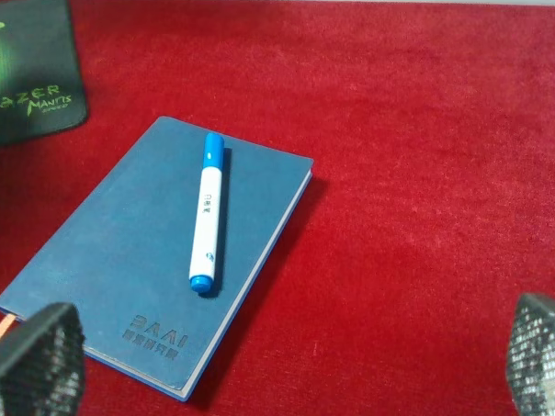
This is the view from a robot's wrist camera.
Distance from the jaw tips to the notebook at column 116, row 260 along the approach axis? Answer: 10 inches along the approach axis.
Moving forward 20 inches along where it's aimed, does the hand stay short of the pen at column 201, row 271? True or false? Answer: False
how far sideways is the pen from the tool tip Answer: About 2 inches to the left, I think.
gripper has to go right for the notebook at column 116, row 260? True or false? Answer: False
